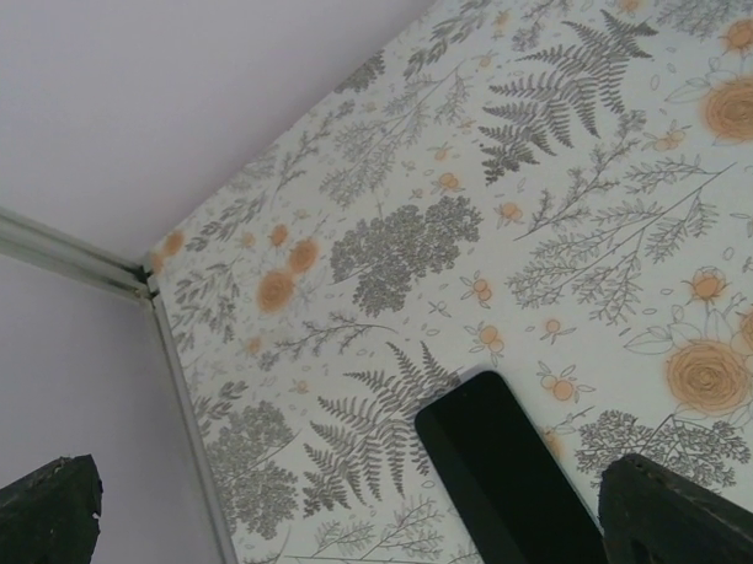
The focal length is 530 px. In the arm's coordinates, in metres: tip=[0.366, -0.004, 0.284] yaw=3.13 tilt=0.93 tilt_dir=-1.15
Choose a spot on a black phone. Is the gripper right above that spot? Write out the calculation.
Black phone: pixel (514, 498)
Where the gripper would land: (576, 498)
Offset right in the picture ≈ -0.035 m
Offset up in the picture ≈ 0.001 m
Picture right, in the arm's axes = (cos(yaw), sin(yaw)) = (cos(3.13), sin(3.13)) = (-1.000, 0.012)
Picture up, in the arm's axes = (-sin(yaw), cos(yaw)) = (-0.012, -1.000)
Move = offset right × picture right + offset up × picture up = -0.035 × (-1.000, 0.012) + 0.001 × (-0.012, -1.000) = (0.035, -0.001) m
Target = tip + move = (0.366, -0.004) + (0.035, -0.001) = (0.401, -0.005) m
Distance to move = √(0.035² + (-0.001)²) = 0.035 m
Lined up (within 0.02 m)? 0.035 ≥ 0.02, so no
